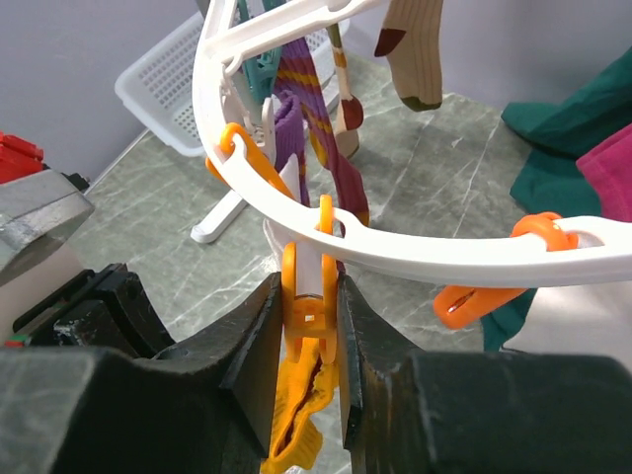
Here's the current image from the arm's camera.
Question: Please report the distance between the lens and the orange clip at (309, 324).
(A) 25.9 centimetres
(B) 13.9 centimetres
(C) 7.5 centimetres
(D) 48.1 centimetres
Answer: B

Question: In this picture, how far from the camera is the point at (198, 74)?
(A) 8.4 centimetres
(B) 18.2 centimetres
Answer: B

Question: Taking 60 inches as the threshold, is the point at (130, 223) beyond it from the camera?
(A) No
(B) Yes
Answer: A

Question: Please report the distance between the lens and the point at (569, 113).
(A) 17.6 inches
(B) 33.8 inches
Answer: A

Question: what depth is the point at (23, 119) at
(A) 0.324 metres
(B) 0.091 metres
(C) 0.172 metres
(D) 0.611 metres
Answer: D

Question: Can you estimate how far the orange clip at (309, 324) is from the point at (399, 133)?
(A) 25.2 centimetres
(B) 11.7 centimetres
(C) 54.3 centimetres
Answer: C

